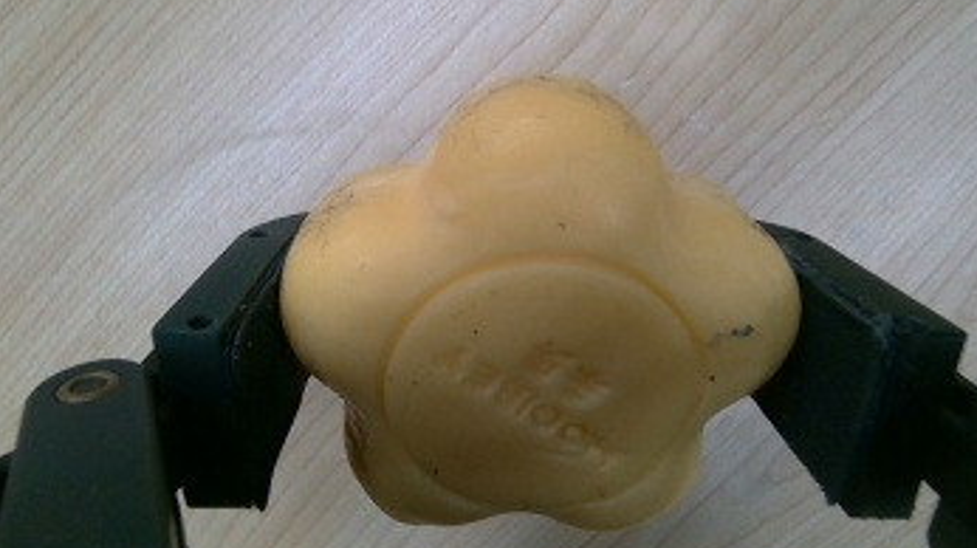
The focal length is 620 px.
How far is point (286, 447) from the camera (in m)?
0.153
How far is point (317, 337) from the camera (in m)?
0.063
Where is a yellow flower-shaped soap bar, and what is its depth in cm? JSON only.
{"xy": [543, 298], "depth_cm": 5.7}
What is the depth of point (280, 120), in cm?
14.0
